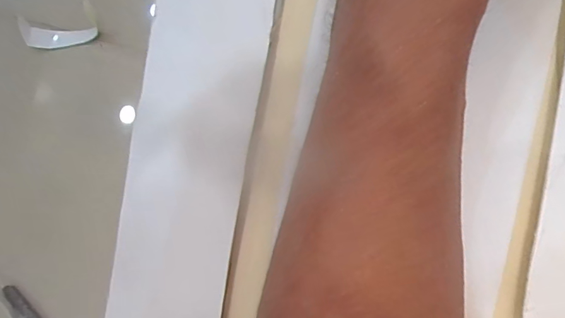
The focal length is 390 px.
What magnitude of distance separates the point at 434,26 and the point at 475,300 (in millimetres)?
131

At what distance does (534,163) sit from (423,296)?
10.8cm

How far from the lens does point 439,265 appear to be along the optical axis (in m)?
0.113

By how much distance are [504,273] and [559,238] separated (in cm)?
2.8

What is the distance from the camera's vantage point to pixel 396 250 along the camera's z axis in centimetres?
10.9

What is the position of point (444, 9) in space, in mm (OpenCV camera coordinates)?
(43, -39, 103)

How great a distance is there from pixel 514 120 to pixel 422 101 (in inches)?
4.01

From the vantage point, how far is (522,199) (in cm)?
17.8

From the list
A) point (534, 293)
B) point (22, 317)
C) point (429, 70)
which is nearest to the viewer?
point (429, 70)

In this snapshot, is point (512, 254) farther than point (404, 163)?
Yes

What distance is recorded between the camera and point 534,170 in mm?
178

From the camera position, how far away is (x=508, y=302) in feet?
0.577

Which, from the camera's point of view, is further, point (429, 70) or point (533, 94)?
point (533, 94)

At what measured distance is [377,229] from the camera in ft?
0.360

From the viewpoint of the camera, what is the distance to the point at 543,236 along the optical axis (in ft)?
0.556

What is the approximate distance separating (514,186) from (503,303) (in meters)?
0.053

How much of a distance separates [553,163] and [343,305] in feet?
0.417

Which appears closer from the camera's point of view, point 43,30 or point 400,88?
point 400,88

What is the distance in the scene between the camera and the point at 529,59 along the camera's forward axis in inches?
7.08

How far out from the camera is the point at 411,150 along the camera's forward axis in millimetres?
108

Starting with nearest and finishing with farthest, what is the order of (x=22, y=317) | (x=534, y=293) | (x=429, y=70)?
(x=429, y=70)
(x=534, y=293)
(x=22, y=317)

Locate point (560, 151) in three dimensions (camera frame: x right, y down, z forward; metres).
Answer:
(0.122, -0.003, 0.170)

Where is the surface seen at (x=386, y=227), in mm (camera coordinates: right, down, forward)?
(29, 19, 109)
